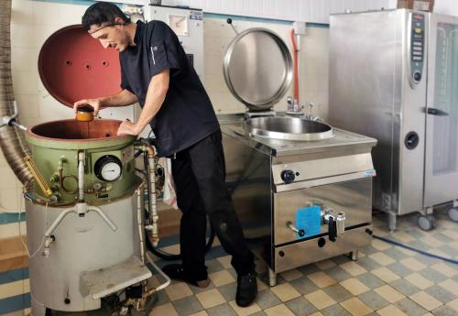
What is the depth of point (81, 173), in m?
1.506
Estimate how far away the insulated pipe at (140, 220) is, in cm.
175.4
